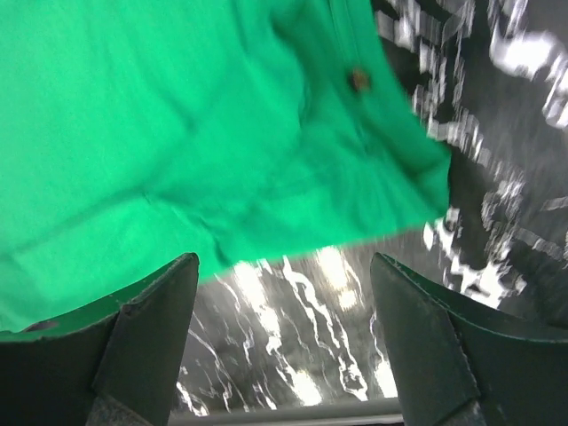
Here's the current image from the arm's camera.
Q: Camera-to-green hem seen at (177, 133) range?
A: Approximately 29.3 cm.
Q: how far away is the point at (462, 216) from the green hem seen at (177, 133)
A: Approximately 23.2 cm.
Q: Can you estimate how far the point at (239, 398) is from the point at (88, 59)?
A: Approximately 37.0 cm.
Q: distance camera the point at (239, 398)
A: Approximately 38.7 cm.
